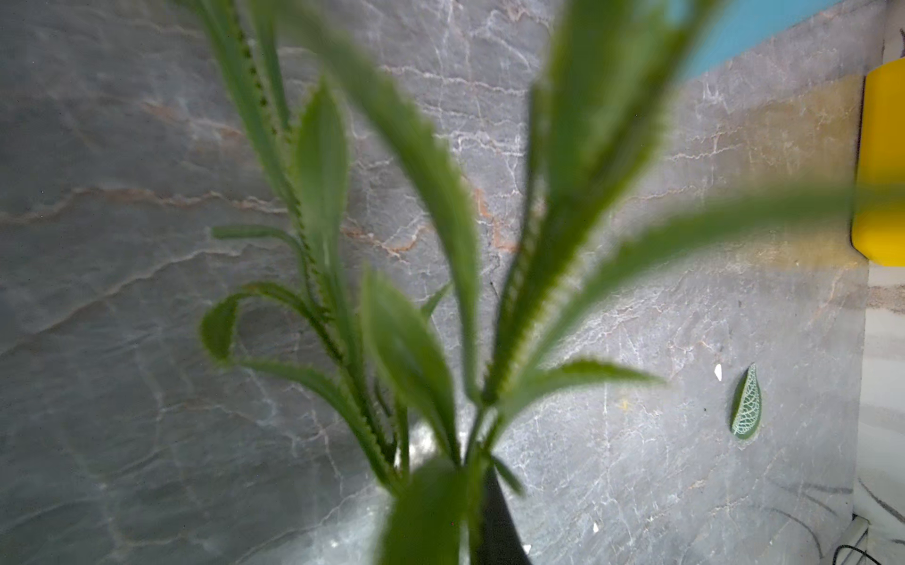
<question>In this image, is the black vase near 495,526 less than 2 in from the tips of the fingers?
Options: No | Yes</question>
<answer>Yes</answer>
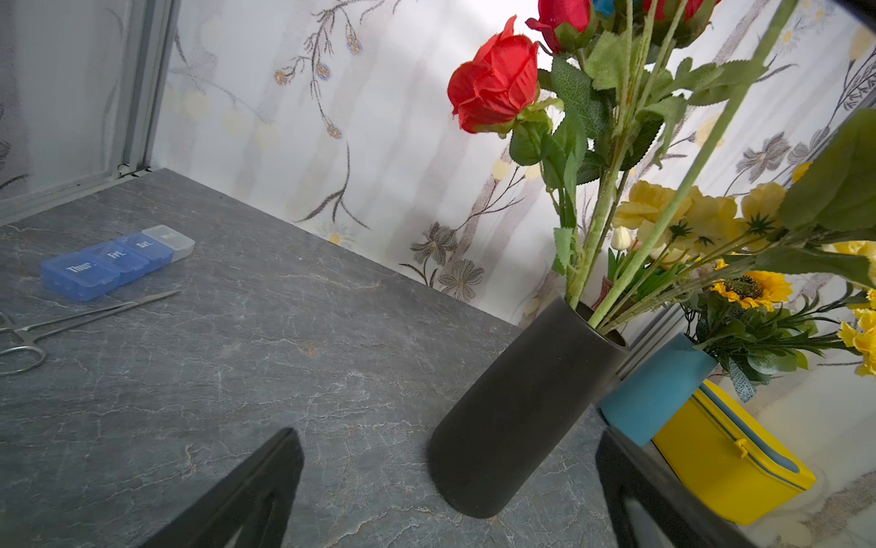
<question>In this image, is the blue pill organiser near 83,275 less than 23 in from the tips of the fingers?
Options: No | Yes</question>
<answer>Yes</answer>
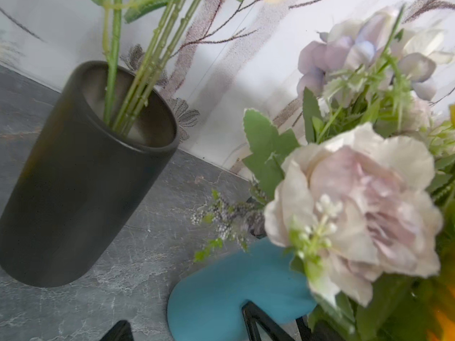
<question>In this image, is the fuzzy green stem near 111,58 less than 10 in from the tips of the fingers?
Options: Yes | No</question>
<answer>Yes</answer>
